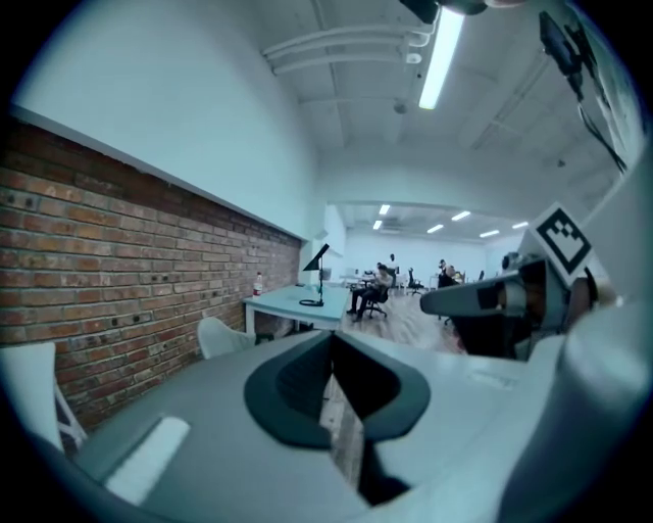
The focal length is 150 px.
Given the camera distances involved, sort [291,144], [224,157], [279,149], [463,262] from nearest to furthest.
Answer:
[224,157]
[279,149]
[291,144]
[463,262]

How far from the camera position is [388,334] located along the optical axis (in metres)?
2.273

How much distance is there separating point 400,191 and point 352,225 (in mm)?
3762

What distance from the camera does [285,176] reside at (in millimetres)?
1440

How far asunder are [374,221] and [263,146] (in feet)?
16.790

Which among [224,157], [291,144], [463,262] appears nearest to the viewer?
[224,157]

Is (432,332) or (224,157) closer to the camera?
(224,157)

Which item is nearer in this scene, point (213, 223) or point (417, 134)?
point (213, 223)

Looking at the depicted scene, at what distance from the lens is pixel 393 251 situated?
564.3cm

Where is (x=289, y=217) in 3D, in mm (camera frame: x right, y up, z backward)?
(-419, 437, -1644)

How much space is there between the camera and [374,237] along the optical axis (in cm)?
583.1

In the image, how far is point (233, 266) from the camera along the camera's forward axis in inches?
41.24

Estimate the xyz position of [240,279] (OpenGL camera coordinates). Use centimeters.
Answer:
(-69.3, -18.1, -112.7)

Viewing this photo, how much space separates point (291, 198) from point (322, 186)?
3.354 feet

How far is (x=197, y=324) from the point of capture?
728 mm

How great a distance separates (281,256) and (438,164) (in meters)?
2.897

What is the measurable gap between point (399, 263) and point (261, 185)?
5.570 meters

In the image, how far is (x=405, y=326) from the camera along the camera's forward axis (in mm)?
2602

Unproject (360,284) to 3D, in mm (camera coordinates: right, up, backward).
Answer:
(840, -702, -3797)

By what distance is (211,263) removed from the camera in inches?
33.61

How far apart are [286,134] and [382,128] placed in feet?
5.632

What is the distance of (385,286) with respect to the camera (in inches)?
124.08

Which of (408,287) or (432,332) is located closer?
(432,332)
